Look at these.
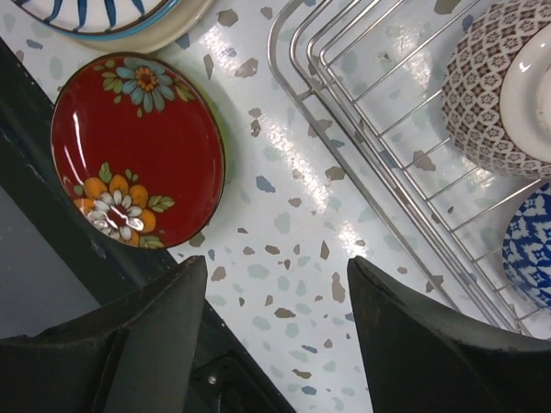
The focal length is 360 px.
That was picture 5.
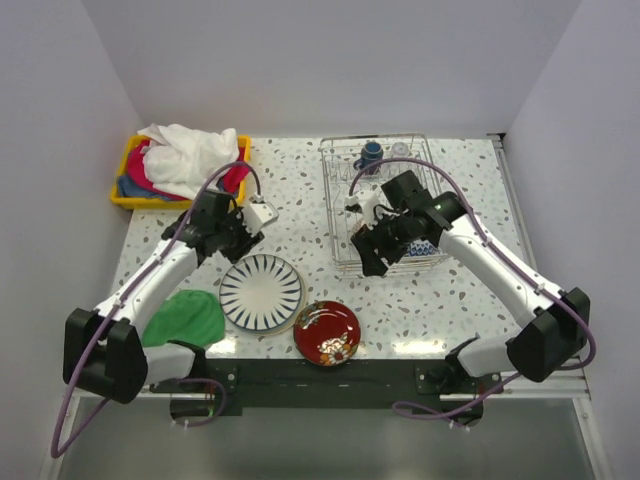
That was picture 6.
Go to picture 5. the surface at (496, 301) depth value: 11.8 in.
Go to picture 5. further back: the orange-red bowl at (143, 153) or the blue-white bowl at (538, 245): The orange-red bowl.
